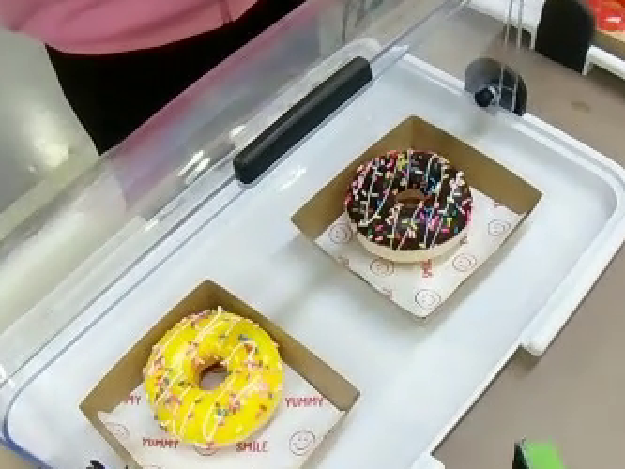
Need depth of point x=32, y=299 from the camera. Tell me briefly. About 31.4 centimetres.
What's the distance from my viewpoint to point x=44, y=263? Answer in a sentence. It's roughly 32.5 centimetres from the lens.
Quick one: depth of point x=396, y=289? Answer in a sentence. I'd say 48.7 centimetres.
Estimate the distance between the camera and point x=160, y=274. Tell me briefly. Looks like 51.4 centimetres.
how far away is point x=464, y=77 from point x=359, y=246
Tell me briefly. approx 18.1 centimetres
